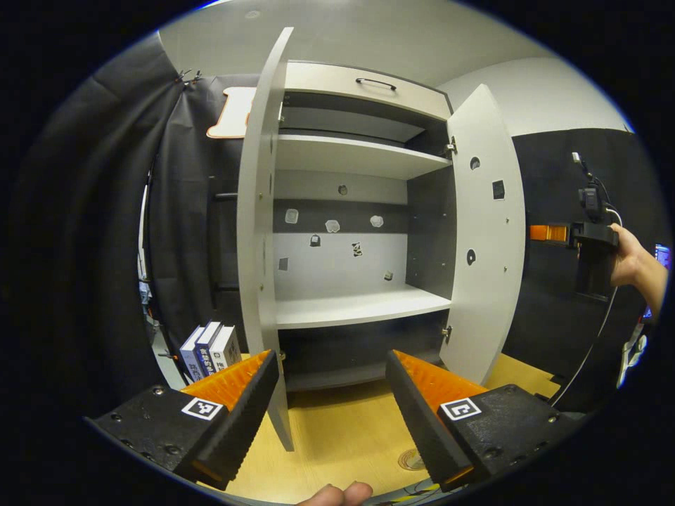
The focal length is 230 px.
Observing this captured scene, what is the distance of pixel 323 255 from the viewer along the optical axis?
71.4cm

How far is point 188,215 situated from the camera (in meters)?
0.631

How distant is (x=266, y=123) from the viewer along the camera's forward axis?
0.186 metres

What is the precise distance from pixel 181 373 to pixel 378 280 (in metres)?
0.898

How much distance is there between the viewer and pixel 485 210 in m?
0.419

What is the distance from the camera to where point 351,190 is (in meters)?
0.716

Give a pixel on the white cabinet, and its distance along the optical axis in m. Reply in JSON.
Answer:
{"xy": [349, 159], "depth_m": 0.558}

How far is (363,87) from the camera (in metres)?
0.419

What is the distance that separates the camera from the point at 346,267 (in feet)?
2.417

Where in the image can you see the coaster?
(410, 460)

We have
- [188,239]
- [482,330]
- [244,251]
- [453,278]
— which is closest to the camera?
[244,251]

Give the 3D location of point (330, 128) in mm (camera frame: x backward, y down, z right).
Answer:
(-646, -471, -20)

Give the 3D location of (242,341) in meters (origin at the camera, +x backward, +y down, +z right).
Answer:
(-0.750, 0.389, -0.363)

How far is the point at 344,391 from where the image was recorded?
0.551 metres

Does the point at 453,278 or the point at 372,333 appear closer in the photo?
the point at 453,278

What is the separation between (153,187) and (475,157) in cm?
96.1

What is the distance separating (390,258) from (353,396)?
20.75 inches

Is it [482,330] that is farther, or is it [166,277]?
[166,277]

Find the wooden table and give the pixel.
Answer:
(335, 436)

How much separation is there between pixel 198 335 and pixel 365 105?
807 millimetres
